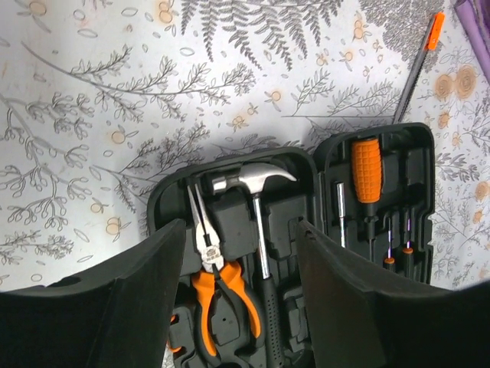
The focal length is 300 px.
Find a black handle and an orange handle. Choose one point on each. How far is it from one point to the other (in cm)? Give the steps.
Black handle: pixel (272, 337), depth ≈ 28.3 cm
Orange handle: pixel (366, 155), depth ≈ 27.8 cm
Difference across the image ≈ 19.4 cm
Depth difference = 28.3 - 27.8 = 0.5 cm
Total distance = √(difference across the image² + depth difference²) = √(19.4² + 0.5²) = 19.4 cm
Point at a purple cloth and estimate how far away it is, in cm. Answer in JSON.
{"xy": [470, 17], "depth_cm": 32.7}
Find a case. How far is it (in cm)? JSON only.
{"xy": [308, 198], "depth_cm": 25.8}
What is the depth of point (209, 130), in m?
0.24
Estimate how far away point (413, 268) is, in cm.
34.6
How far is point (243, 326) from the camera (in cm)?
27.4
